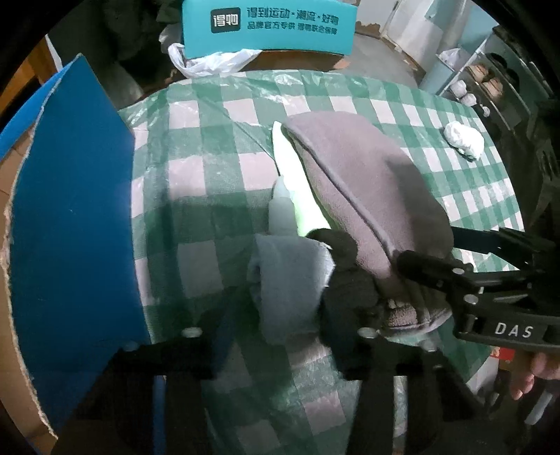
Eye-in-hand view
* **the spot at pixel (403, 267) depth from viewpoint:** 0.12 m.
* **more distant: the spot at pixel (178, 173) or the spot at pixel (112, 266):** The spot at pixel (178, 173).
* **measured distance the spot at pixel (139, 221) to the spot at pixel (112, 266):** 0.05 m.
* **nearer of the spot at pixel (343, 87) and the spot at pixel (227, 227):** The spot at pixel (227, 227).
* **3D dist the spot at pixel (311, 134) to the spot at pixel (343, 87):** 0.11 m.
